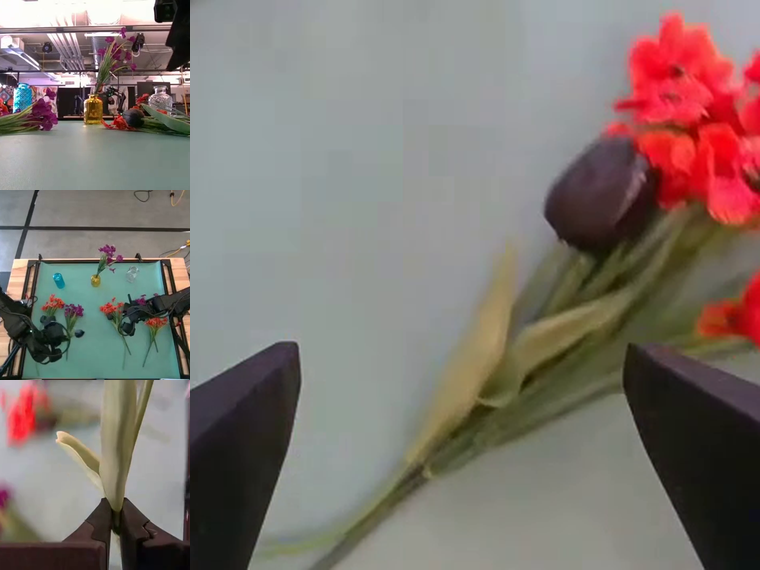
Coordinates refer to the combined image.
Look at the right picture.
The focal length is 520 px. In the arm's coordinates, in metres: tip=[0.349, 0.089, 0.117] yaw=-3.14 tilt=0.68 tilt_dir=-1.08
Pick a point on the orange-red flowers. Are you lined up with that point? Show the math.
Orange-red flowers: at (733, 115)
Going straight down, the gripper lands at: (543, 385)
Error right in the image: about 0.075 m
Error up in the image: about 0.101 m
Image right, in the arm's axes = (cos(yaw), sin(yaw)) = (cos(-3.14), sin(-3.14)) = (-1.000, -0.002)
Image up, in the arm's axes = (-sin(yaw), cos(yaw)) = (0.002, -1.000)
Move = error right * image right + error up * image up = 0.075 * (-1.000, -0.002) + 0.101 * (0.002, -1.000) = (-0.075, -0.101) m
New position = tip + move = (0.349, 0.089) + (-0.075, -0.101) = (0.274, -0.012) m
Distance to move = sqrt((-0.075)^2 + (-0.101)^2) = 0.126 m
Lined up (within 0.02 m)? 0.126 >= 0.02, so no
